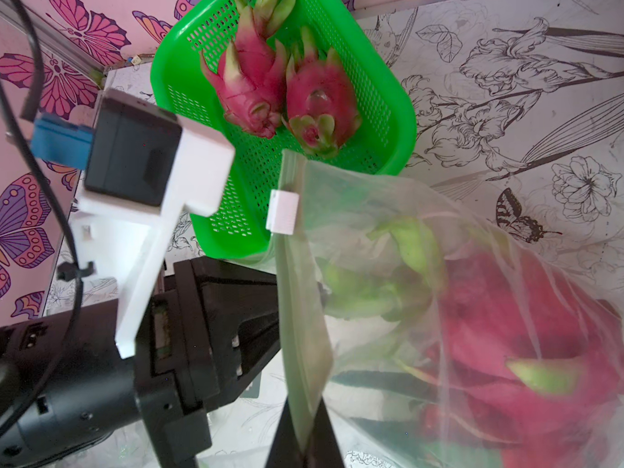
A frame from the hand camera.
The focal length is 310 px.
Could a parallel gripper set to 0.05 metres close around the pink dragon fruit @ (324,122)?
No.
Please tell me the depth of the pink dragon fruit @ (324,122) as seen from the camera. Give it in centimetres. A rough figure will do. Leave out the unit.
34
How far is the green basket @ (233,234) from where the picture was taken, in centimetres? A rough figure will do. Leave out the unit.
39
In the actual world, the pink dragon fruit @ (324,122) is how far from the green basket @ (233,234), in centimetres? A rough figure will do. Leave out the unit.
17
